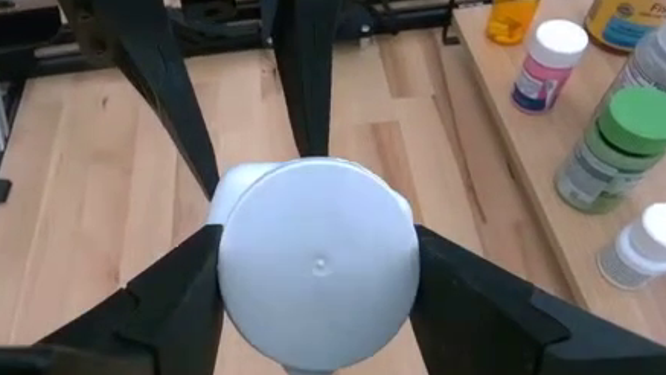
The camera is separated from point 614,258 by 36.9 centimetres.
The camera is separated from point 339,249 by 9.1 centimetres.
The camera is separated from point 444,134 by 50.8 centimetres.
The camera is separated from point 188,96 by 14.4 centimetres.
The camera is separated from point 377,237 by 9.3 centimetres.
